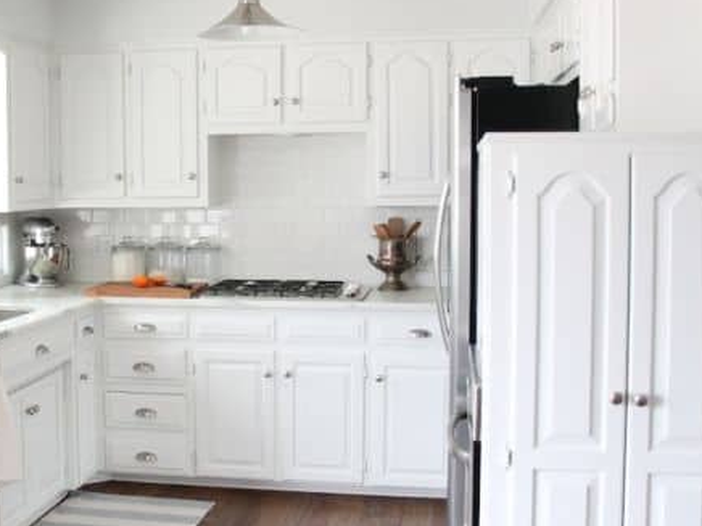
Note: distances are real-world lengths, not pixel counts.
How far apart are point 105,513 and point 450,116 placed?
244cm

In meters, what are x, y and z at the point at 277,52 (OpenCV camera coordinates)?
(-0.36, -1.05, 4.63)

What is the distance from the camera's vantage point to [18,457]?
3.30m

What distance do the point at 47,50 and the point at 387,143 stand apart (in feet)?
5.97

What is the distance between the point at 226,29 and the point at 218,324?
4.73ft

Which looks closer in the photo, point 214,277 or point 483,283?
point 483,283

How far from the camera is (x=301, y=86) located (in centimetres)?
463

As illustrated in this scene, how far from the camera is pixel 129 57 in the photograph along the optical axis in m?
4.71

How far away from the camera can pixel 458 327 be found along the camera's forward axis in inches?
124

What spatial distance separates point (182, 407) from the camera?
4447 mm

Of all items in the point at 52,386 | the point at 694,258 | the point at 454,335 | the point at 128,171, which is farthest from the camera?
the point at 128,171

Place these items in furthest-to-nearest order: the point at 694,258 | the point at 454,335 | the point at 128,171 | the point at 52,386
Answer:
the point at 128,171 > the point at 52,386 > the point at 454,335 > the point at 694,258

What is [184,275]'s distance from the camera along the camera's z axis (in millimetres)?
5067

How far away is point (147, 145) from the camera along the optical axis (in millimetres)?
4728

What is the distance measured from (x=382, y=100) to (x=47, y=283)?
1963 mm

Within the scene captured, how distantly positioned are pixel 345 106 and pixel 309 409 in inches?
58.5

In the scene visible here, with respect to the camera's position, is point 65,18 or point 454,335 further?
point 65,18

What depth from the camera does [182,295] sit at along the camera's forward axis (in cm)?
446

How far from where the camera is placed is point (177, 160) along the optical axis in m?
4.72

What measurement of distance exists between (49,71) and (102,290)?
119cm

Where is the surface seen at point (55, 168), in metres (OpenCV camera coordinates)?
(-1.55, -0.50, 4.80)

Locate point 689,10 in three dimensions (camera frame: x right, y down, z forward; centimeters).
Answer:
(93, -70, 267)
